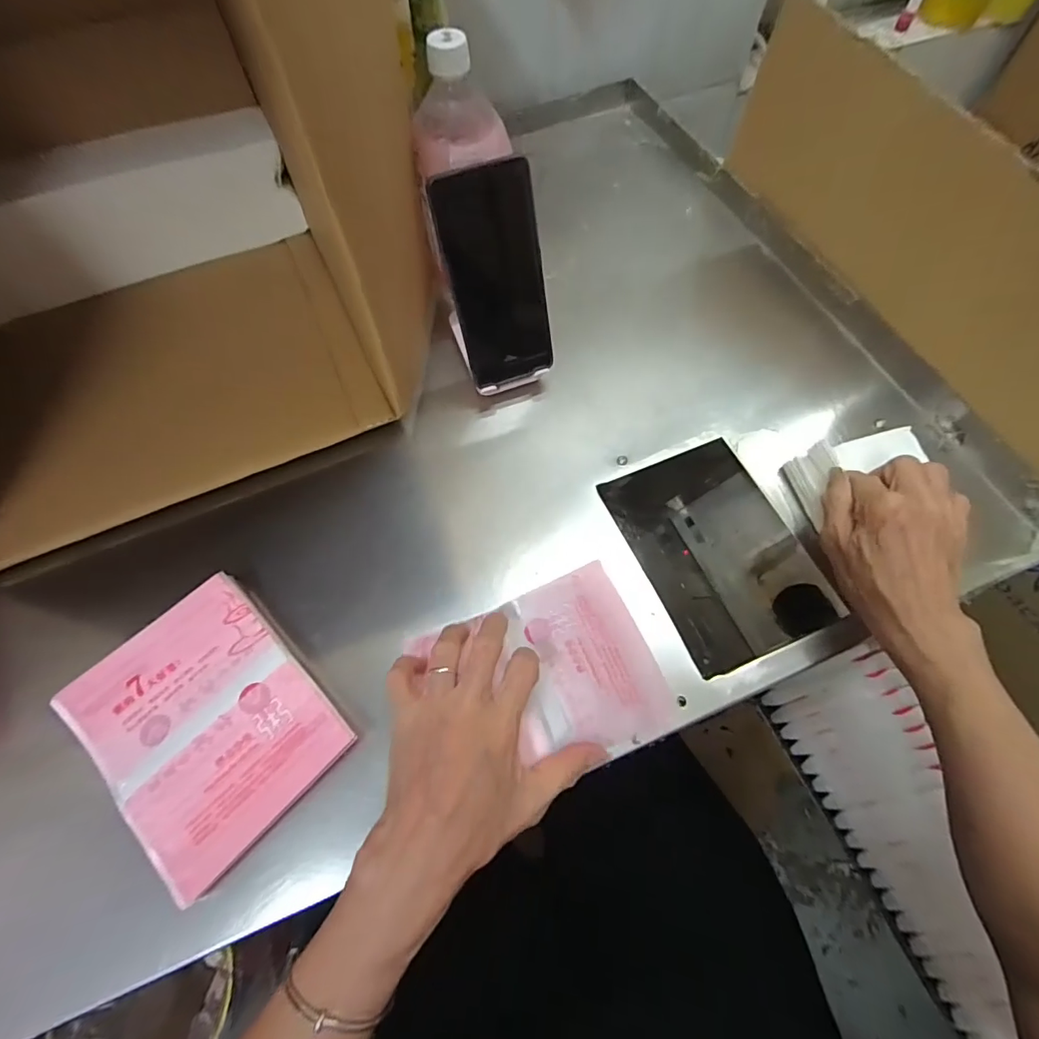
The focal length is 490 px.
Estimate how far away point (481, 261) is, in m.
0.397
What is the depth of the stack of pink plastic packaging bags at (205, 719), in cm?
31.8
